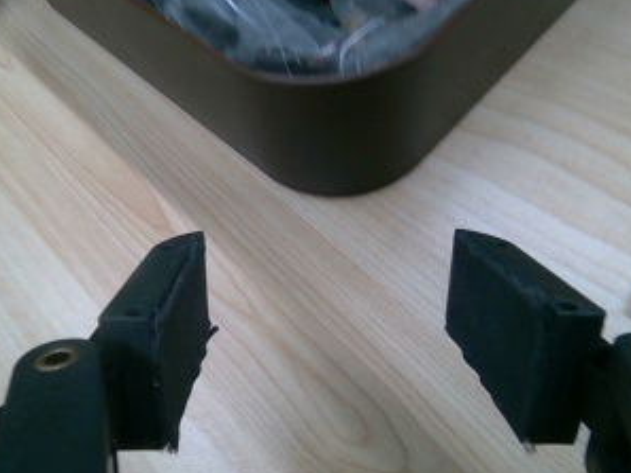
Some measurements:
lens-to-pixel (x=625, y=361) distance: 6.4 cm.
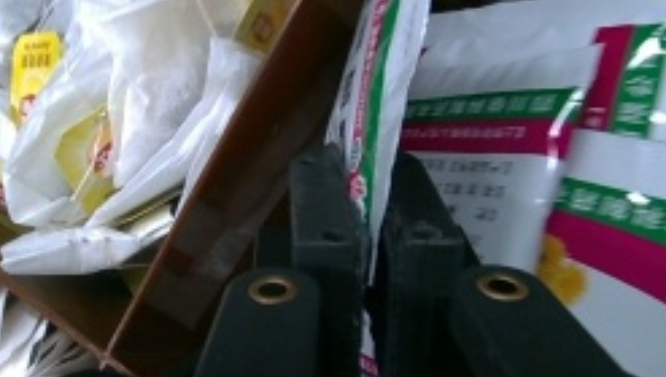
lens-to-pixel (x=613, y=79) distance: 10.8 cm.
